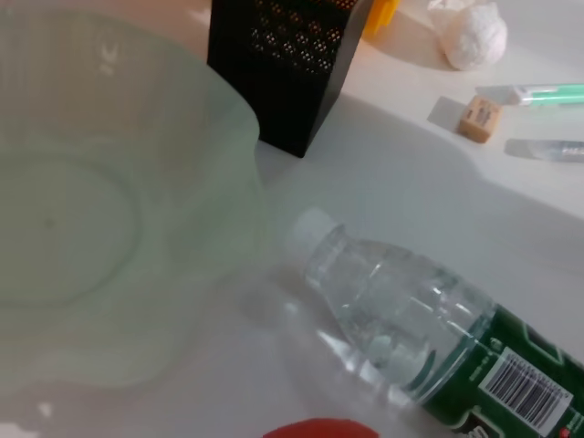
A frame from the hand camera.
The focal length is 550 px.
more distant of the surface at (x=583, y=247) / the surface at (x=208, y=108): the surface at (x=583, y=247)
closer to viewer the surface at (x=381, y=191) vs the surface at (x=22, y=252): the surface at (x=22, y=252)
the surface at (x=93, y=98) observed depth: 331 millimetres
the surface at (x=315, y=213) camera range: 283 millimetres
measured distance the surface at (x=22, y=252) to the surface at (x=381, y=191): 209 millimetres
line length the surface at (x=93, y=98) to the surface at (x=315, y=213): 153 millimetres
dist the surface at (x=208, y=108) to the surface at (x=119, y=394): 154 millimetres
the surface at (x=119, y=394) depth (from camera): 259 millimetres
